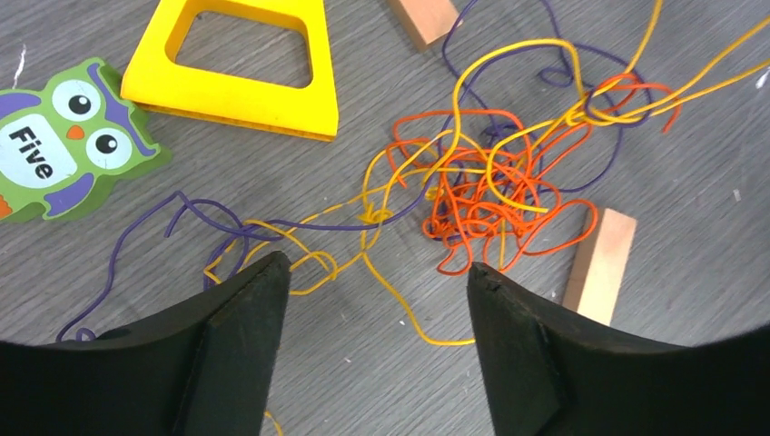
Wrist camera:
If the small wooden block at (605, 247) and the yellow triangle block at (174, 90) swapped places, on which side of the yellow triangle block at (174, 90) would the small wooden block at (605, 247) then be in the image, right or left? Left
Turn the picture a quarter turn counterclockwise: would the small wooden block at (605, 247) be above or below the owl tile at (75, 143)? Above
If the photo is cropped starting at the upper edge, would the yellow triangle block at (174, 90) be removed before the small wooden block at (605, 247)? Yes
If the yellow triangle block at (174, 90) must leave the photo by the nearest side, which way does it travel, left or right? Left
